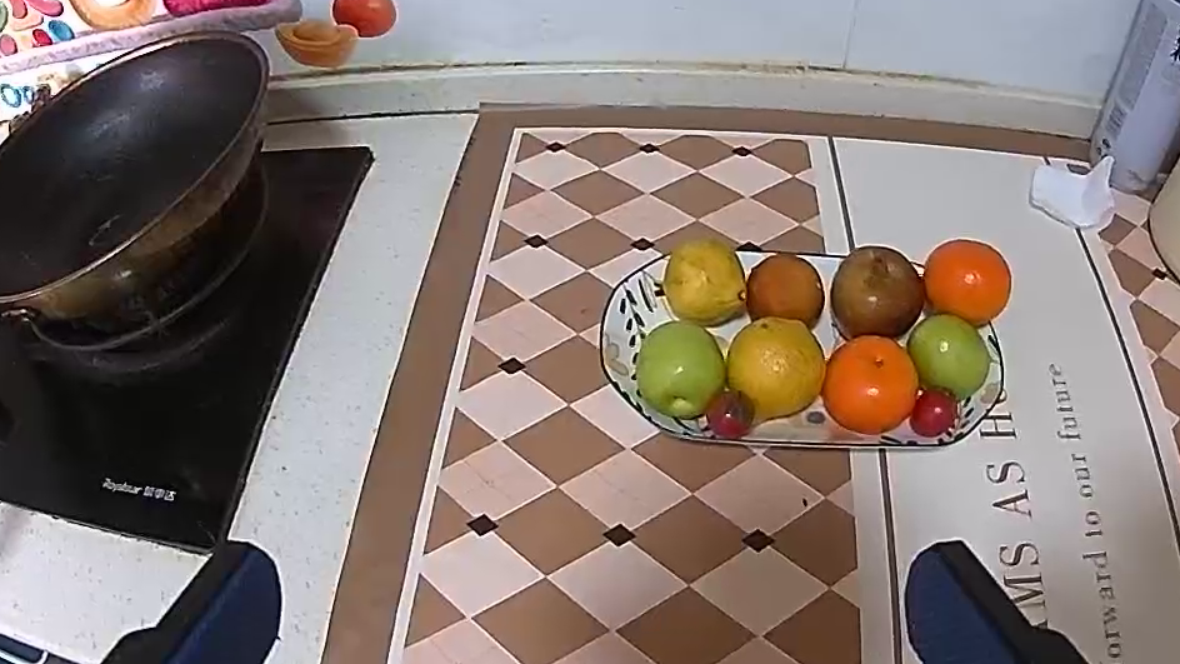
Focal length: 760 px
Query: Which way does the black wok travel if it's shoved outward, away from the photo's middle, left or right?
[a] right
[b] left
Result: b
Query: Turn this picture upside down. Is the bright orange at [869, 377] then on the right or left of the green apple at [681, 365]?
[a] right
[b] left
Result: b
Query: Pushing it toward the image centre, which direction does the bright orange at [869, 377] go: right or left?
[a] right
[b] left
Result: b
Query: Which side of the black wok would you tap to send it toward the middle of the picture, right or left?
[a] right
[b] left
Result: b
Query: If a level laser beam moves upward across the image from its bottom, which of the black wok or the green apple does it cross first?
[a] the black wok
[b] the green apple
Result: b
